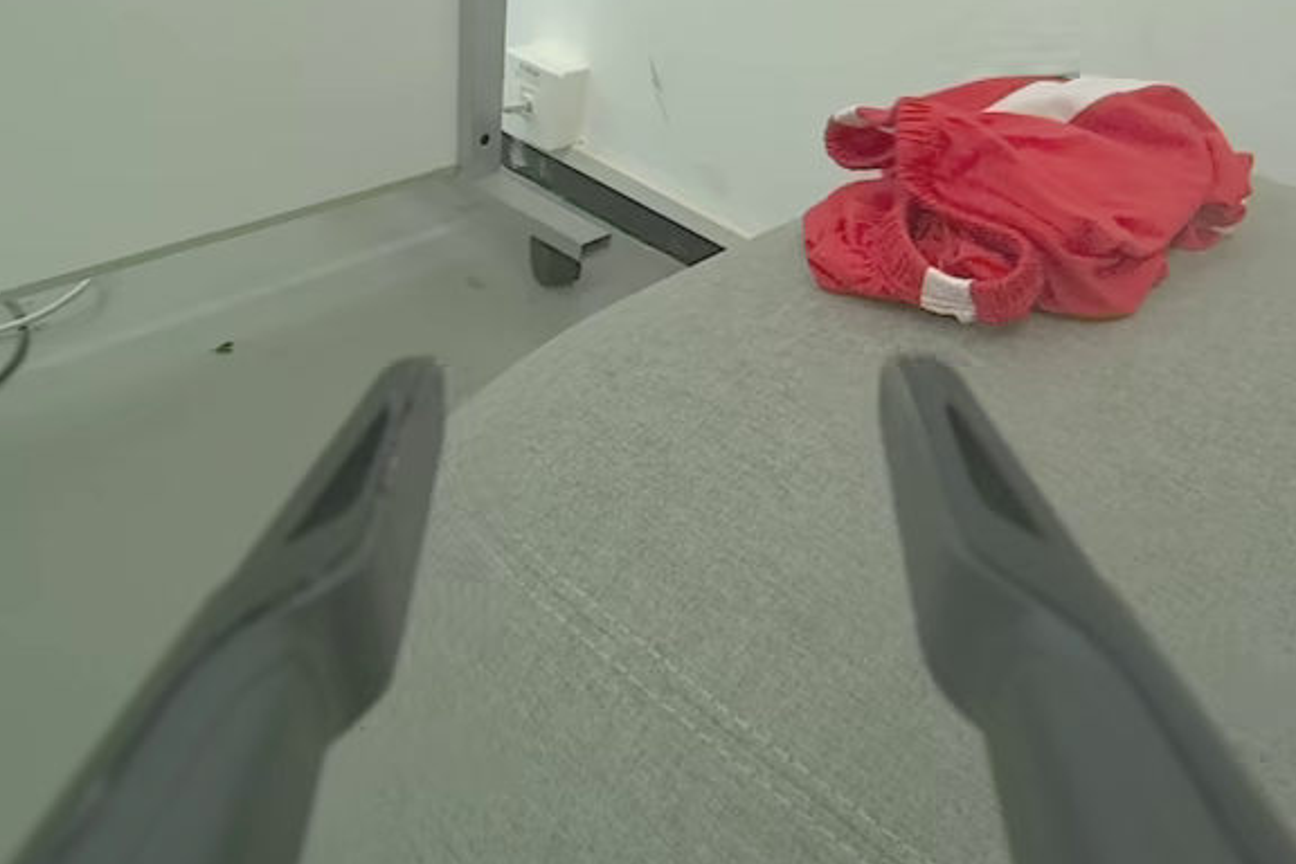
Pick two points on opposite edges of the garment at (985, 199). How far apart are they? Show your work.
Real size ≈ 17.5 cm
Edges: (829, 199), (1245, 199)
Size in the image = 1245 − 829 = 416 px
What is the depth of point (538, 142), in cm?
115.8
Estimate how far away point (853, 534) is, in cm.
31.6
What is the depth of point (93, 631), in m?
0.648
